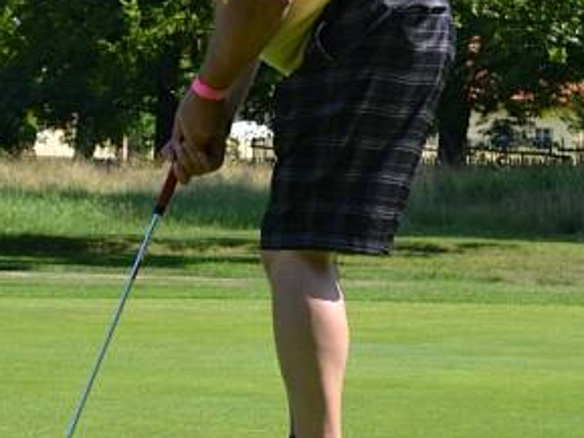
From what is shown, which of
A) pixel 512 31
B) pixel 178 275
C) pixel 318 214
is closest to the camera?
pixel 318 214

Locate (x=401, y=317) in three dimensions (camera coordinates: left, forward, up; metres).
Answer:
(-0.67, 14.43, -0.61)

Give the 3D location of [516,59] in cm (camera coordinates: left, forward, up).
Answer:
(-478, 5030, 341)

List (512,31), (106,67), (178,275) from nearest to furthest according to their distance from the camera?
(178,275), (512,31), (106,67)

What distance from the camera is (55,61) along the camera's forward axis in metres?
59.9

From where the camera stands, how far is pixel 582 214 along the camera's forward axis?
37.2 metres

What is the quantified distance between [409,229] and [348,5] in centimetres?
3250

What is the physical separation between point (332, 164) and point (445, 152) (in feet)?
160

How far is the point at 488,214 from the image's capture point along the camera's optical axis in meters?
39.5

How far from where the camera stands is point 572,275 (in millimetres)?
24352

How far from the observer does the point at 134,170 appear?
47.5 meters

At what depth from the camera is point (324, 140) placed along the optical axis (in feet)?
18.9

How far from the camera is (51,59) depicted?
59.7 metres

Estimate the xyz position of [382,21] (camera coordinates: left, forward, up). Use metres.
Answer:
(-0.22, 5.74, 0.48)

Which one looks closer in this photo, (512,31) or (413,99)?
(413,99)

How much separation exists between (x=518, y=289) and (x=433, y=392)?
39.1 feet

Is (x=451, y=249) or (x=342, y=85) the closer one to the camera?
(x=342, y=85)

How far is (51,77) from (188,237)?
2992cm

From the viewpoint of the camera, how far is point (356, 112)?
574 centimetres

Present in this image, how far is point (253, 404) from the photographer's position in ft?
27.8

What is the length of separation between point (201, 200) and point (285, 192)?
1435 inches

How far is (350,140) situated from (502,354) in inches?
225
